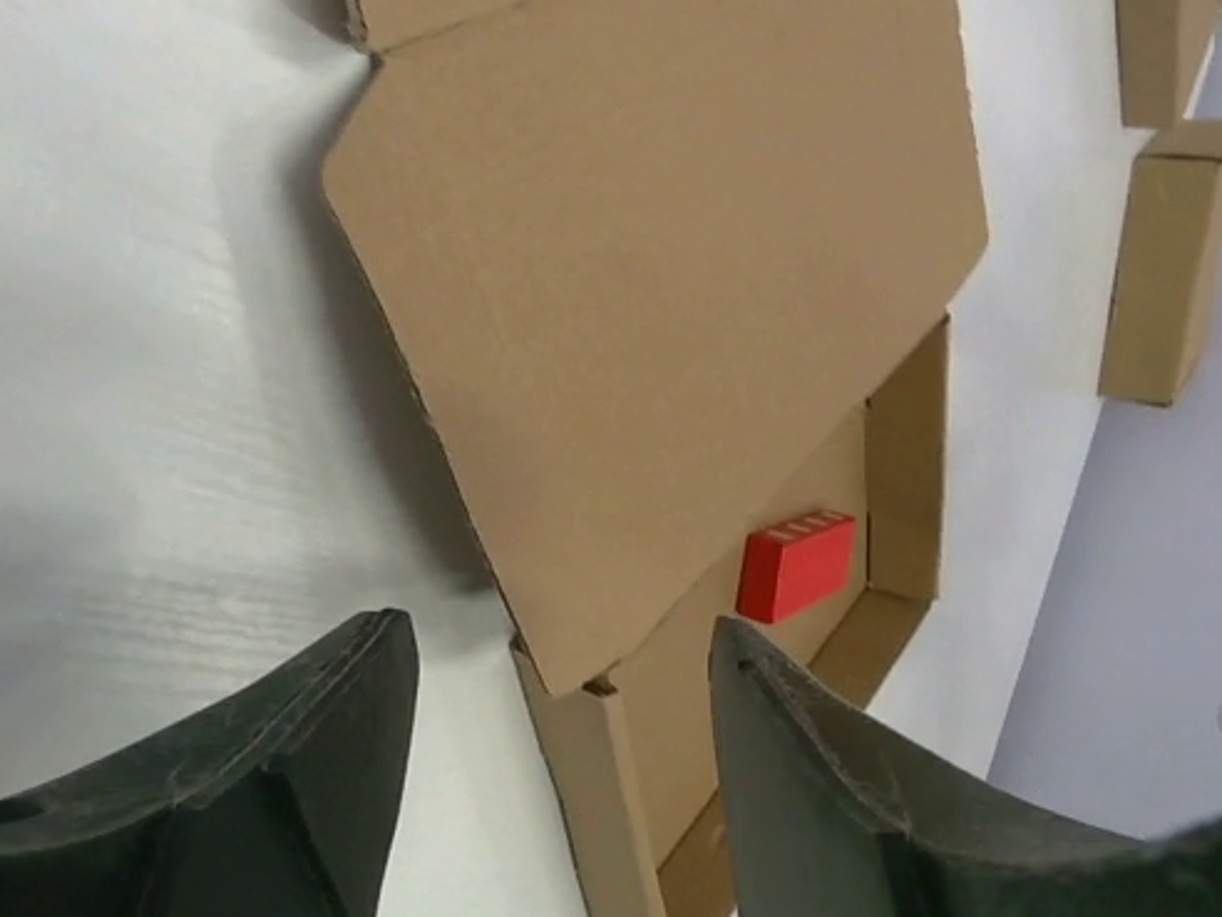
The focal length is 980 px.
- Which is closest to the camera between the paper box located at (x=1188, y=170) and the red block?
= red block
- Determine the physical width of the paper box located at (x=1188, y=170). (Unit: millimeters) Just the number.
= 68
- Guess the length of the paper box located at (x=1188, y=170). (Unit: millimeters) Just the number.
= 193
